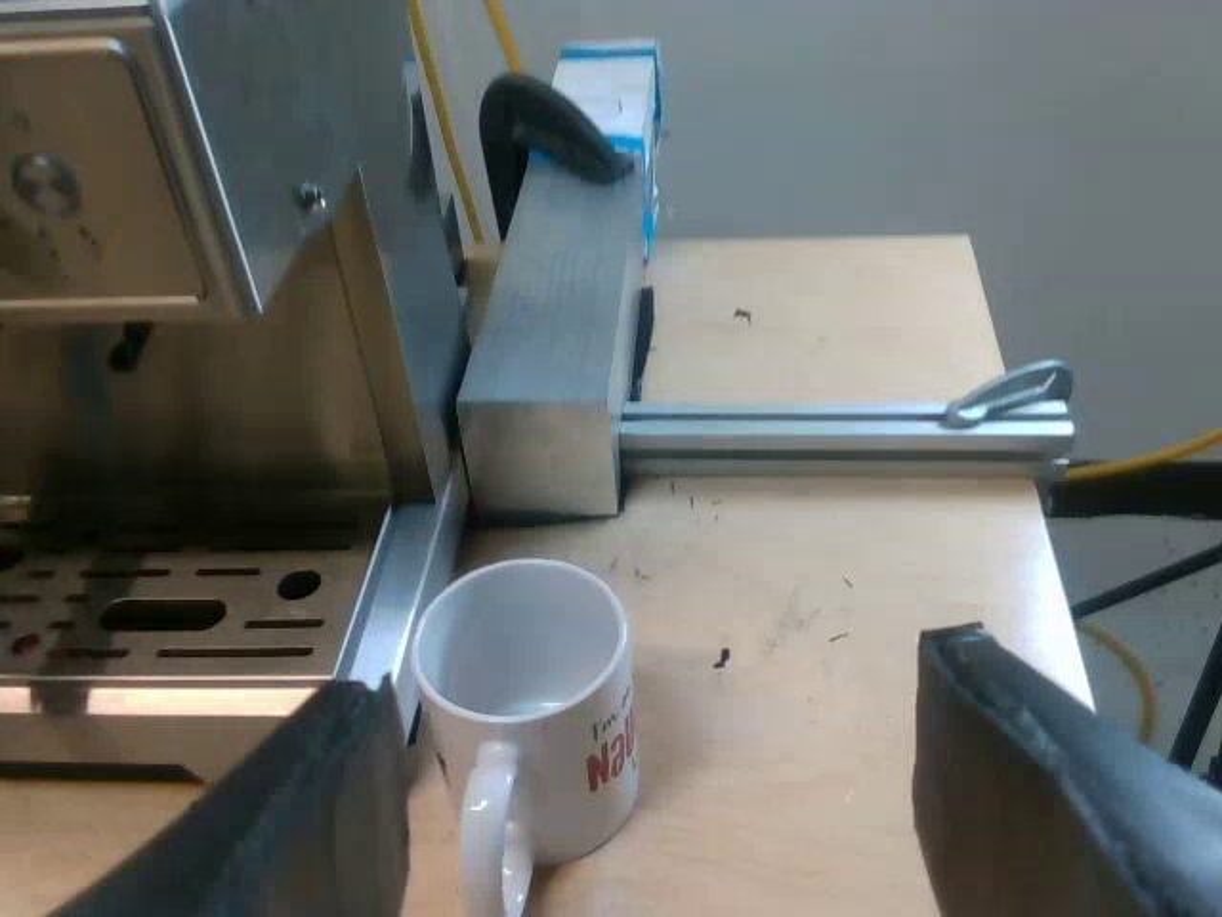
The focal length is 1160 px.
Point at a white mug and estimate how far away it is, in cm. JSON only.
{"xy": [526, 692], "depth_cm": 51.2}
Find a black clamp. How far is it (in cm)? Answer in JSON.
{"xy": [545, 119], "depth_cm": 75.7}
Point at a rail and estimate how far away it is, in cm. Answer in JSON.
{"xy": [841, 440], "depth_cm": 62.2}
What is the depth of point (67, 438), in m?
0.55
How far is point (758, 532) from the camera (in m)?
0.61
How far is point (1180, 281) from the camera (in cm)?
142.2
